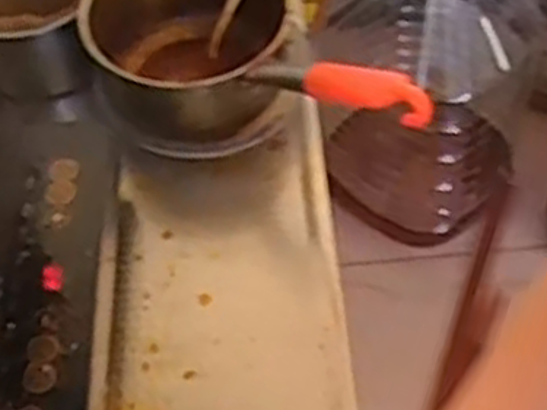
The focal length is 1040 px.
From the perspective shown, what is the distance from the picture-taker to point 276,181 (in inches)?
34.68

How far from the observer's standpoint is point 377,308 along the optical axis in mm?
1454

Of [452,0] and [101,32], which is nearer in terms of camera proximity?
[101,32]

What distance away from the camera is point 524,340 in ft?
1.086

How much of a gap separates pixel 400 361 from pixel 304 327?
1.979 feet

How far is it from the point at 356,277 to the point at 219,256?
70.9cm

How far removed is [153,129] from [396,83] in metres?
0.279

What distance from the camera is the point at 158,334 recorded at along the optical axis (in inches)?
30.48

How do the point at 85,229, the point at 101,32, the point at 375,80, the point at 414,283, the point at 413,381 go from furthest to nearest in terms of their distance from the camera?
the point at 414,283 > the point at 413,381 > the point at 101,32 > the point at 85,229 > the point at 375,80

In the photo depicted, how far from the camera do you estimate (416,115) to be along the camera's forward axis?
26.31 inches

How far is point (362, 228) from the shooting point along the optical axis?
1.540 meters

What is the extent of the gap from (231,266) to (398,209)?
2.349 feet

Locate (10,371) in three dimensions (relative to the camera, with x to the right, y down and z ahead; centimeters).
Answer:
(-17.2, 10.9, 68.1)

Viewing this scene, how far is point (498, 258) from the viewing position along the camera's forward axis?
1.494 metres

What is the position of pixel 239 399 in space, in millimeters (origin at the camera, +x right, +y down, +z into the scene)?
(-24, 138, 739)

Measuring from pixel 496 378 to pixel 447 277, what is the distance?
3.775ft

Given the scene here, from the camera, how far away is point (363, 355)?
1.386 meters

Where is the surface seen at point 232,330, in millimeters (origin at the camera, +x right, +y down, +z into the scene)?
(-30, 93, 770)

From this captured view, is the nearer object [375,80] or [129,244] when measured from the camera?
[375,80]

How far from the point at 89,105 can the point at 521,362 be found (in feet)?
2.127

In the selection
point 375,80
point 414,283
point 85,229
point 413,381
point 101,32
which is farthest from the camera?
point 414,283

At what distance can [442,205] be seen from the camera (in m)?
1.486

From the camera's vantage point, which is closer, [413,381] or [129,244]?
[129,244]
